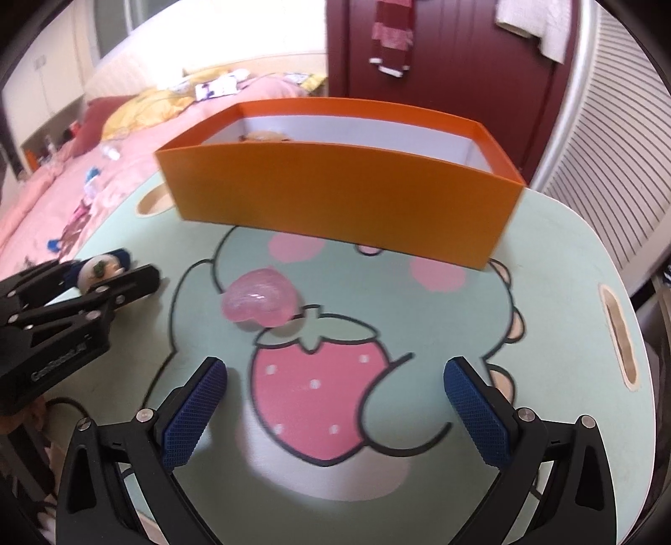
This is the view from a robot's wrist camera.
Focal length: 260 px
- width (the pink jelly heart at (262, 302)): 3.6 cm
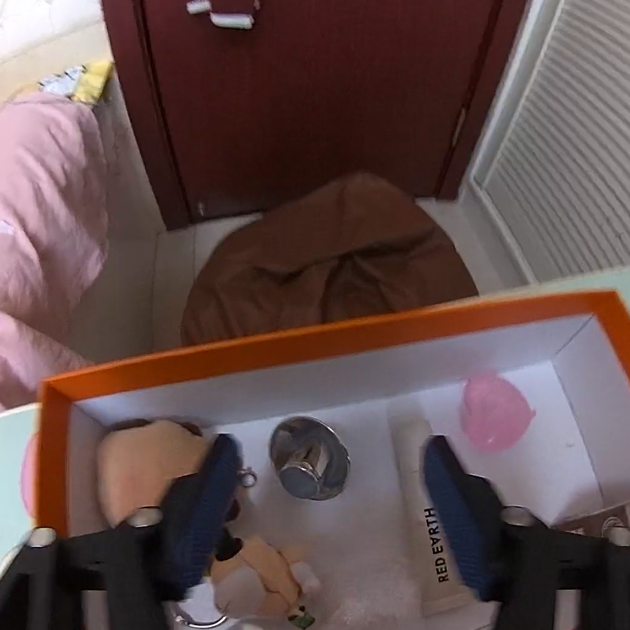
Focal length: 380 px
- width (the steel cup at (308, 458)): 2.7 cm
